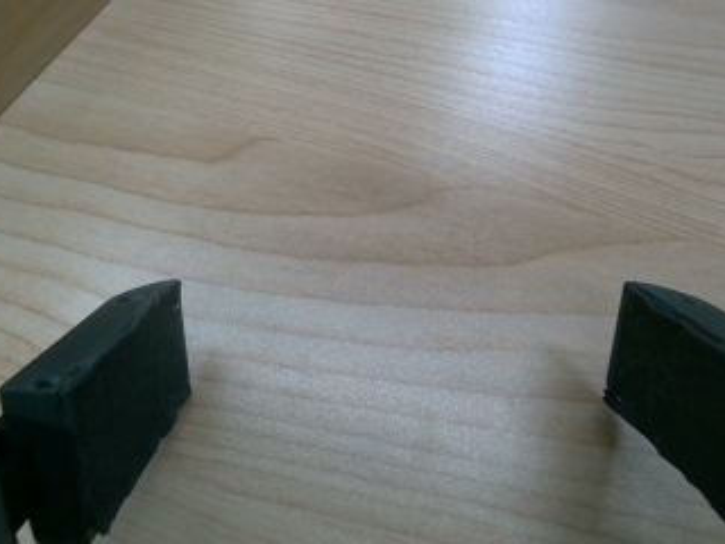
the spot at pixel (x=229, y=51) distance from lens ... 0.154 metres
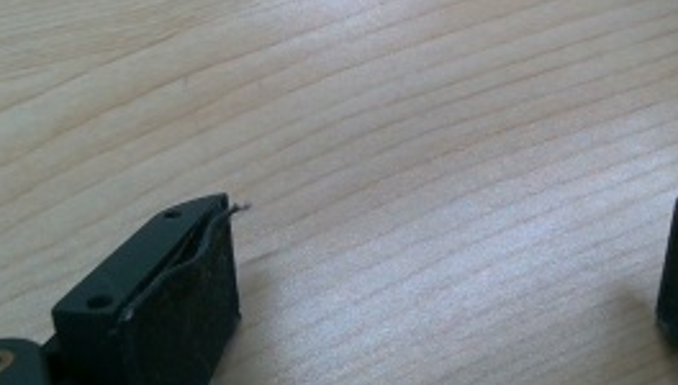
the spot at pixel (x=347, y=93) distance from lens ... 0.131 metres
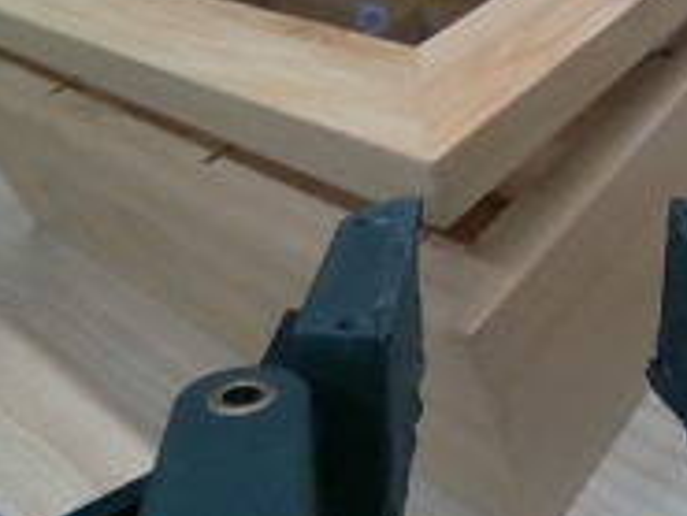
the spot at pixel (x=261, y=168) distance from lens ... 0.170 metres
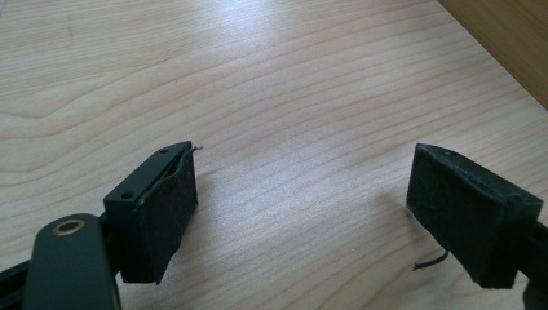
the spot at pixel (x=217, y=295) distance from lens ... 0.093 metres
